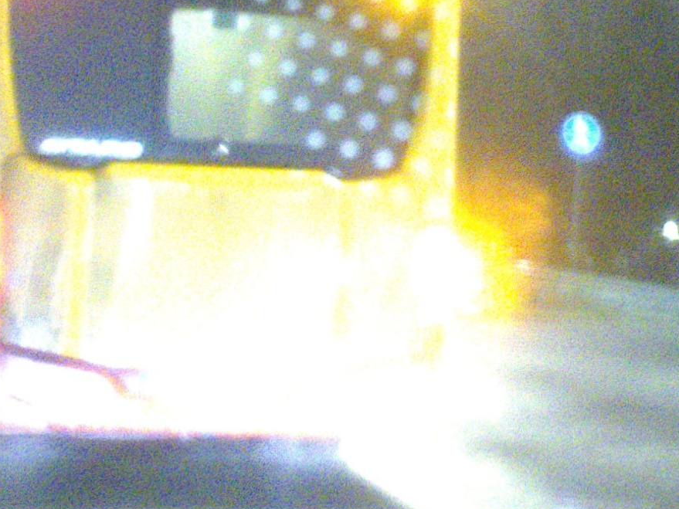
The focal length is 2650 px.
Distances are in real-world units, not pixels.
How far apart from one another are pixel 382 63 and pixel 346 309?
122 centimetres

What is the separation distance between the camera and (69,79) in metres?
12.9

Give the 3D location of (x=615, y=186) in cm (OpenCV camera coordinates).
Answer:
(434, -106, 4149)

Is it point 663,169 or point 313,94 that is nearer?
point 313,94

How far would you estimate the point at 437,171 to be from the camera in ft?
43.0

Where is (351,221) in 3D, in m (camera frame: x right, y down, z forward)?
(0.06, -0.16, 13.07)

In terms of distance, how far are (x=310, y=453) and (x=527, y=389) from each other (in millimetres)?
1140

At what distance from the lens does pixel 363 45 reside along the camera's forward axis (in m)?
13.1

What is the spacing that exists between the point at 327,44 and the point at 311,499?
2235 mm

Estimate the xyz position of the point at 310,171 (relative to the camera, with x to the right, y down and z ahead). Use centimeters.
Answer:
(-14, -40, 1306)

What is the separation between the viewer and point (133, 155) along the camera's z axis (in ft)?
42.3

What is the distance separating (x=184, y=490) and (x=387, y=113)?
6.90 feet

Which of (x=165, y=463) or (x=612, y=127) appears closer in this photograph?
(x=165, y=463)

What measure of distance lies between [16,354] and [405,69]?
236 centimetres

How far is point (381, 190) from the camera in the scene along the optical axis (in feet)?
43.0

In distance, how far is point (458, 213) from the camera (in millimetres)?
13174

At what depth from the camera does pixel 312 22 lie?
13001 millimetres

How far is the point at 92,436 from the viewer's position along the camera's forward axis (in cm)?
1293

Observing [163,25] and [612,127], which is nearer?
[163,25]

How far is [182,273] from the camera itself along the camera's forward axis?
12946 millimetres

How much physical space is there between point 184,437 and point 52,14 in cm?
214
